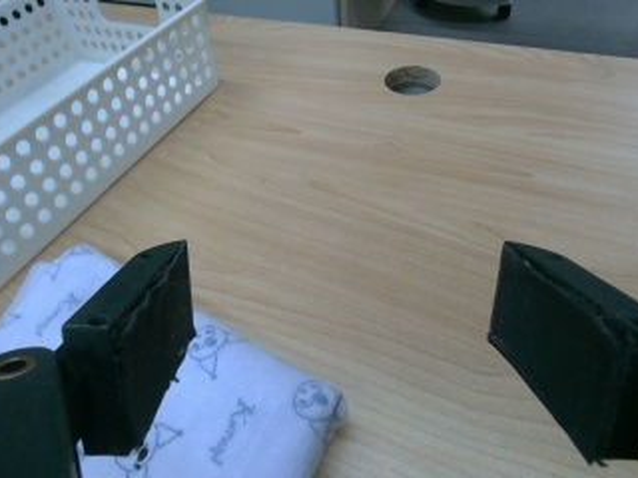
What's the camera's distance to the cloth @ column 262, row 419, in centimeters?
Roughly 17.7 centimeters from the viewpoint.
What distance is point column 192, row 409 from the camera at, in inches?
The camera is 7.3 inches from point column 192, row 409.
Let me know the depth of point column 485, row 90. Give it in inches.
Somewhere near 14.7 inches.
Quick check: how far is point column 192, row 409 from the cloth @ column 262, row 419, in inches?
Around 1.3 inches, point to point.
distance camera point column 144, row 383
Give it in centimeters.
Approximately 7.1 centimeters.
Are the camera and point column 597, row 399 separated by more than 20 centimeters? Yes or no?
No
